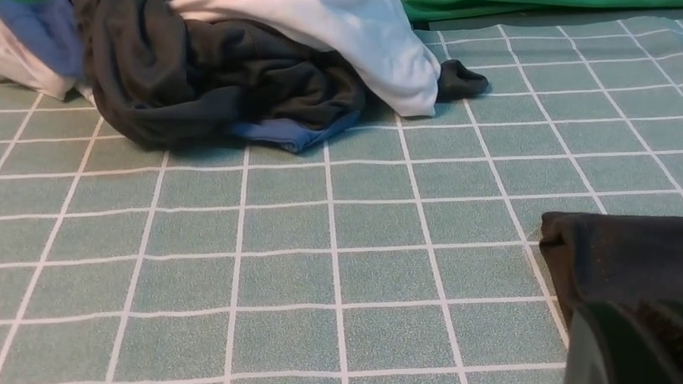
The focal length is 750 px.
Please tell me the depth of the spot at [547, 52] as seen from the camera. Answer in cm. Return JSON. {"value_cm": 55.6}
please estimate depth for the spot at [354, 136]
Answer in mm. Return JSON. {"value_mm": 462}
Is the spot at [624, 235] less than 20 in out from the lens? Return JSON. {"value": true}
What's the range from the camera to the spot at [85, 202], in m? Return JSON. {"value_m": 0.409}
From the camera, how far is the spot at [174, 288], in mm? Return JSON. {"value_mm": 354}
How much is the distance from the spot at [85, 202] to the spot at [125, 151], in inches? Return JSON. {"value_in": 2.1}
